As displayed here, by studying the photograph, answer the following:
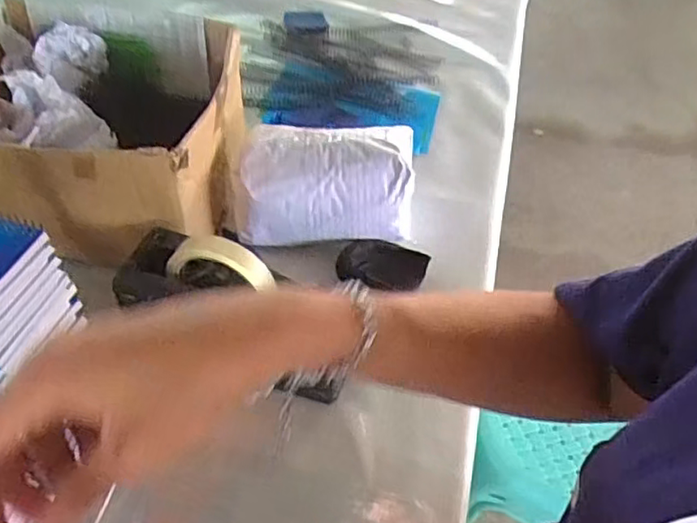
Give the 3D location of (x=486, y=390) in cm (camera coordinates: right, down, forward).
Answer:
(7.4, 6.9, 33.5)

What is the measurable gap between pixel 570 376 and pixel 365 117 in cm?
56.6

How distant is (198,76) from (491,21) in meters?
0.523

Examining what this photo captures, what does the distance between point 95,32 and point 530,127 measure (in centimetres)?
157.7

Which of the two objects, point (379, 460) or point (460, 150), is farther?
point (460, 150)

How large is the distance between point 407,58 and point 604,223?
3.744ft

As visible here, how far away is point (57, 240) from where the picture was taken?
597mm

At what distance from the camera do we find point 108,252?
0.604 m

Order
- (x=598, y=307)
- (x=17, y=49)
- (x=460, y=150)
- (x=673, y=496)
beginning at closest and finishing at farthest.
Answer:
(x=673, y=496)
(x=598, y=307)
(x=17, y=49)
(x=460, y=150)

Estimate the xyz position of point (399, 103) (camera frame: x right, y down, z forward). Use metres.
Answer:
(0.067, -0.209, 0.831)

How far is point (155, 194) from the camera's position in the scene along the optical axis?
1.785 ft

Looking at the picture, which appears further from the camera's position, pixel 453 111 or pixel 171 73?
pixel 453 111

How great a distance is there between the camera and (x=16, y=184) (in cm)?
53.8

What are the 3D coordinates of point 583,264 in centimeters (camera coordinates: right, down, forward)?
(67.0, 0.8, 178.7)

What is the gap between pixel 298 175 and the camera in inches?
23.99

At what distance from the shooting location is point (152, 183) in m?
0.536

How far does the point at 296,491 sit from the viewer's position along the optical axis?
0.489m

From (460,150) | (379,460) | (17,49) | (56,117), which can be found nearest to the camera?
(379,460)

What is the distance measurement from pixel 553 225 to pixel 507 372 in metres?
1.591

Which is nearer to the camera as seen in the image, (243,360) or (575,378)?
(243,360)

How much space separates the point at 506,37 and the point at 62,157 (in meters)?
0.698

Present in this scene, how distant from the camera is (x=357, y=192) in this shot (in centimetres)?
60.9

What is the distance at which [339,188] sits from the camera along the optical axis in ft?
1.998
